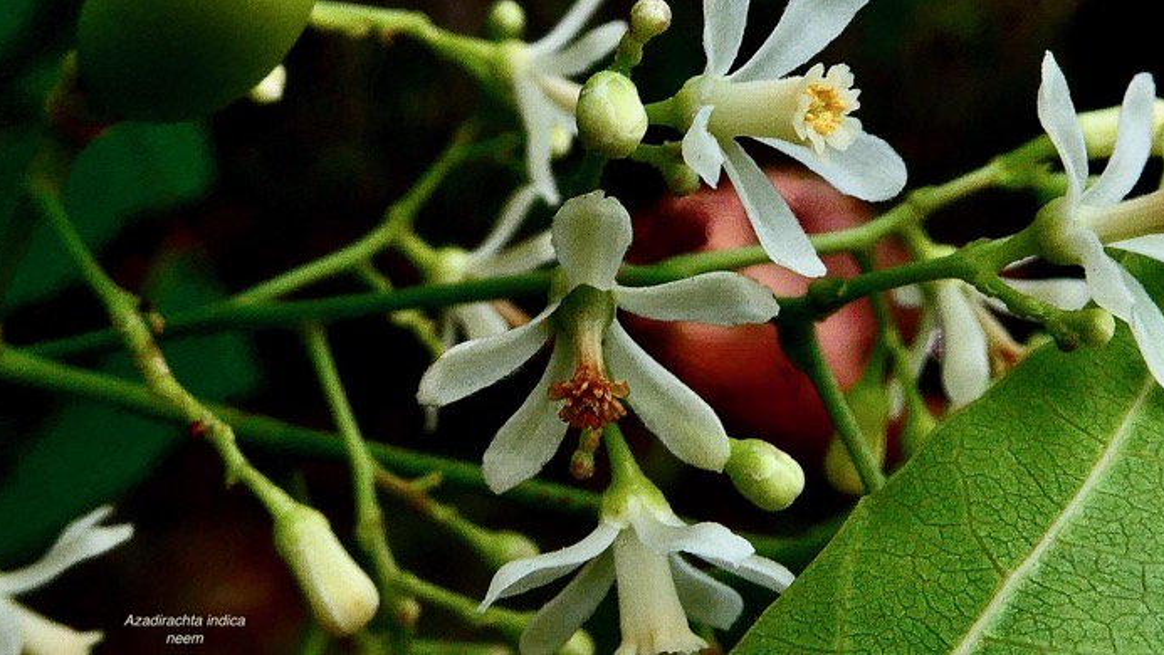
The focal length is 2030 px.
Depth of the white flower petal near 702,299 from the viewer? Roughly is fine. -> From where the picture was taken, the white flower petal near 702,299 is about 70 millimeters away.
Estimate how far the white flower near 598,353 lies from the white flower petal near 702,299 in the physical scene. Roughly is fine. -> A straight line from the white flower petal near 702,299 to the white flower near 598,353 would be 5 millimeters long.
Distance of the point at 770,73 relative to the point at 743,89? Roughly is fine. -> The estimated distance from the point at 770,73 to the point at 743,89 is 2 millimeters.
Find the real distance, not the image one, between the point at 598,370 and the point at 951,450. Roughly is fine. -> Taking depth into account, the point at 598,370 and the point at 951,450 are 13 millimeters apart.
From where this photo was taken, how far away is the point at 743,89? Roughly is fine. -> From the lens, the point at 743,89 is about 74 millimeters away.
